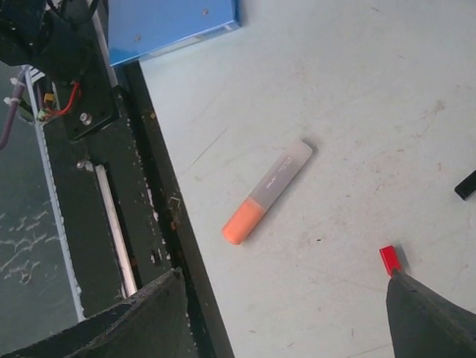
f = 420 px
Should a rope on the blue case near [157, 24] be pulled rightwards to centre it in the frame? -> yes
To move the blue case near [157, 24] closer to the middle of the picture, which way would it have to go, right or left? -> right
